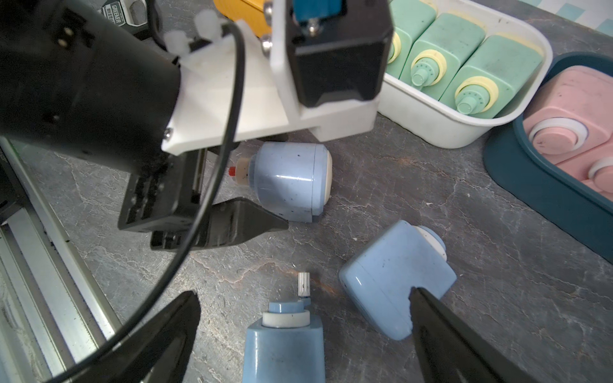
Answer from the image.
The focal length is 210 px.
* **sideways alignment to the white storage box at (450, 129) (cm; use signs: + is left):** -15.9
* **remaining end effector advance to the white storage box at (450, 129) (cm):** 17.1
